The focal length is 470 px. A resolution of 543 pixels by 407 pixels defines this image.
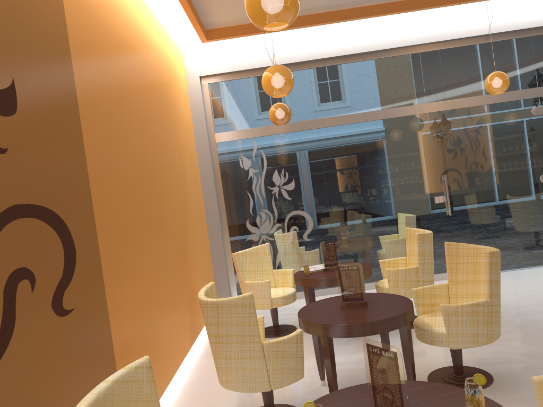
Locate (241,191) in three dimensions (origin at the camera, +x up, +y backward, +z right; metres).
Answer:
(0.18, -7.09, -0.45)

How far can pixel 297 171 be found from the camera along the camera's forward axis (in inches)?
278

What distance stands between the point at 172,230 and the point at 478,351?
3.14 m

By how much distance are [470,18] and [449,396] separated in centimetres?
637

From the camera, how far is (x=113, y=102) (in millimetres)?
3656

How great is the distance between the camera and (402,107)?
6.97 m

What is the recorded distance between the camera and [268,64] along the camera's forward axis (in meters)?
6.94

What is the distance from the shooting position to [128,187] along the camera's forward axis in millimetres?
3739

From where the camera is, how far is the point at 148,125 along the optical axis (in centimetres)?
458

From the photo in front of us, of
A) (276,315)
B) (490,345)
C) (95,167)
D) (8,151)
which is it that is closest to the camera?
(8,151)

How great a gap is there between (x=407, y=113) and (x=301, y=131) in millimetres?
1585

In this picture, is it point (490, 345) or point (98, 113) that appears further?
point (490, 345)

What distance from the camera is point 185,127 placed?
641 centimetres

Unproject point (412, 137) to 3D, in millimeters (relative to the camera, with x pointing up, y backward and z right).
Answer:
(981, -6989, 2100)

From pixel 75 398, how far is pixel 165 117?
351 centimetres

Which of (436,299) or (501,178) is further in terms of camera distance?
(501,178)

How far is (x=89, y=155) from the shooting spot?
3067mm

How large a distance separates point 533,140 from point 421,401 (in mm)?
6200

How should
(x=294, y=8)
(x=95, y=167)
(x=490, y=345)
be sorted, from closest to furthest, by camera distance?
(x=294, y=8) → (x=95, y=167) → (x=490, y=345)

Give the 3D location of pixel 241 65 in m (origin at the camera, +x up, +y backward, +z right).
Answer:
(2.04, -6.95, -0.44)

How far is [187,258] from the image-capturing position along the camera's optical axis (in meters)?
5.45

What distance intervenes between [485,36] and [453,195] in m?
2.39

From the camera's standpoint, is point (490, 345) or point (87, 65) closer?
point (87, 65)
